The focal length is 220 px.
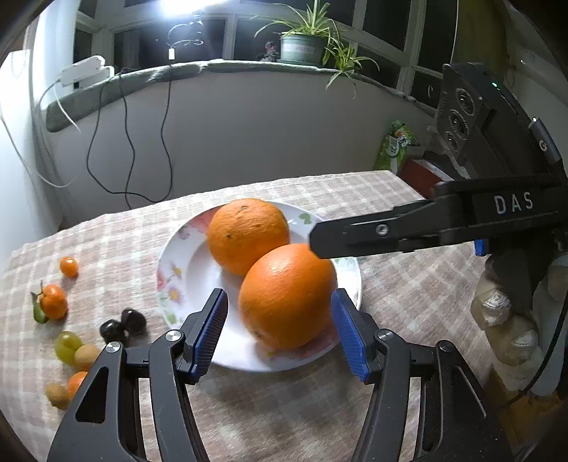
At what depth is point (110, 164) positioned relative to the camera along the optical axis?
1.291 feet

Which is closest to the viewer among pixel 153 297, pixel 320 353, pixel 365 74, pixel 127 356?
pixel 127 356

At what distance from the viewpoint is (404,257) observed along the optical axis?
0.831 ft

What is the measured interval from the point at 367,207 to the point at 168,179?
19.71 inches

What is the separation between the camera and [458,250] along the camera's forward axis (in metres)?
0.271

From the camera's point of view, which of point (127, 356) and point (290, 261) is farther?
point (290, 261)

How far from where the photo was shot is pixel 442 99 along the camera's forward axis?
10.1 centimetres

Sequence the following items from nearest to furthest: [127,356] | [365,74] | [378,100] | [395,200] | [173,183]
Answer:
[127,356], [395,200], [173,183], [378,100], [365,74]

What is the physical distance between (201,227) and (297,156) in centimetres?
54.2

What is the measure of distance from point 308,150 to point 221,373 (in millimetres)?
676

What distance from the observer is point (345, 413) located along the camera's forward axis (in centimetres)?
12.1

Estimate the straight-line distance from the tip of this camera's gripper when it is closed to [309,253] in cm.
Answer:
3.3

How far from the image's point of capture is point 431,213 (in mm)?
60

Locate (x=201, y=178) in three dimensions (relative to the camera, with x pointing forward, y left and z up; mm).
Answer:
(578, 222, 165)

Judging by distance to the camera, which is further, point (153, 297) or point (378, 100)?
point (378, 100)

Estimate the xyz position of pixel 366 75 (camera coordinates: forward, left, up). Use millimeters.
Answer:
(1296, -687, 1289)

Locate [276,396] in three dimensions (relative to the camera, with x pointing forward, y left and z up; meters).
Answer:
(0.131, 0.003, -0.118)

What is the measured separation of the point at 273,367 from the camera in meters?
0.123

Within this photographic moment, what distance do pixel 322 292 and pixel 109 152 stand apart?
0.551 m

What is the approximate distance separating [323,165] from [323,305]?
2.316 feet

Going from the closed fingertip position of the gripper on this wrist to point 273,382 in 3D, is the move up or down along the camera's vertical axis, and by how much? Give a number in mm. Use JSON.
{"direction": "down", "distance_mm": 76}

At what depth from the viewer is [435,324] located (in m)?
0.180

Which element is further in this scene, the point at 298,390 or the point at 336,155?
the point at 336,155

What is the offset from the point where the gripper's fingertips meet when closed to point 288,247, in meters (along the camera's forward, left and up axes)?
(0.017, -0.006, 0.027)

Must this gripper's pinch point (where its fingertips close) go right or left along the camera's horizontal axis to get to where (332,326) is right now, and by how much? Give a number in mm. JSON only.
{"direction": "right", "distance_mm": 39}

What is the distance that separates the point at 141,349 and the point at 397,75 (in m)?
2.312

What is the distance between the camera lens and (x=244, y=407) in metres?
0.121
